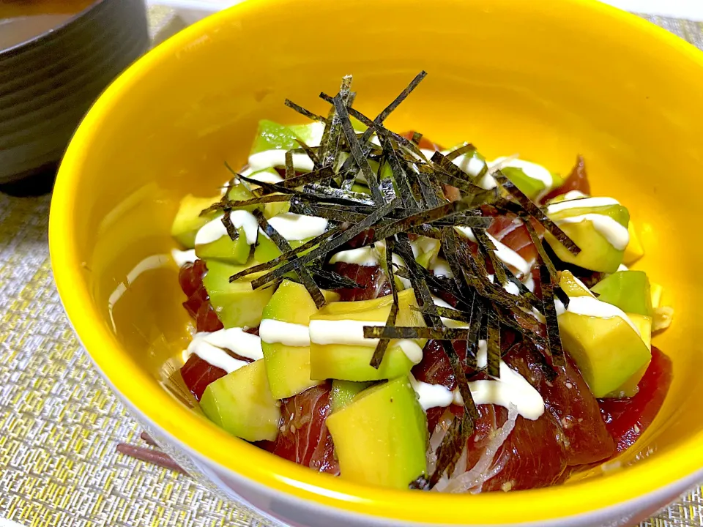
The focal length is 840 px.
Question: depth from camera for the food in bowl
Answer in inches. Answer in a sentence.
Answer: The food in bowl sits about 7.2 in away.

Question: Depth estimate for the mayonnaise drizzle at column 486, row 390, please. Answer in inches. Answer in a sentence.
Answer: I'd estimate 7.3 in.

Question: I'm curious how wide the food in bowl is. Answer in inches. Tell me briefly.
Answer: The food in bowl: about 4.6 in.

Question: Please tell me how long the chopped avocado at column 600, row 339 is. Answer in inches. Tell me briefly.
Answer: Somewhere around 1.1 in.

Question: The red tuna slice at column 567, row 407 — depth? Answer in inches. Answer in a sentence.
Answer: The red tuna slice at column 567, row 407 sits about 7.4 in away.

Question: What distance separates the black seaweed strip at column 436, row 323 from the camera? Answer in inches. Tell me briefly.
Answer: Roughly 7.3 in.

